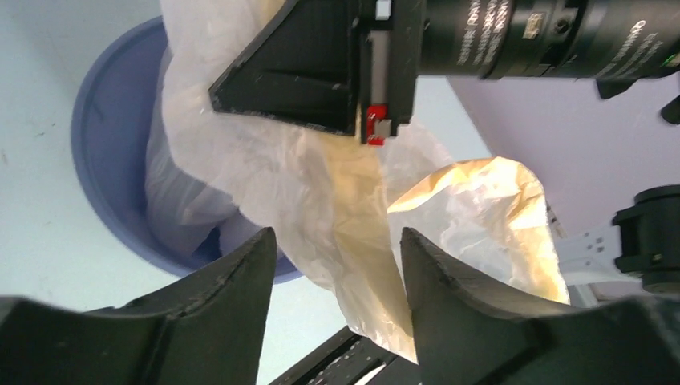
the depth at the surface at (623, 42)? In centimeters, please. 12.4 centimeters
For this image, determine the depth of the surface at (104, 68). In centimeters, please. 25.3 centimeters
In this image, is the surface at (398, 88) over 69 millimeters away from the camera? yes
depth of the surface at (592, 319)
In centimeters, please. 4.0 centimeters
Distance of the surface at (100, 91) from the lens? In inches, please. 10.0 inches
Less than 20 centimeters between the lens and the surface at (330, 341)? no
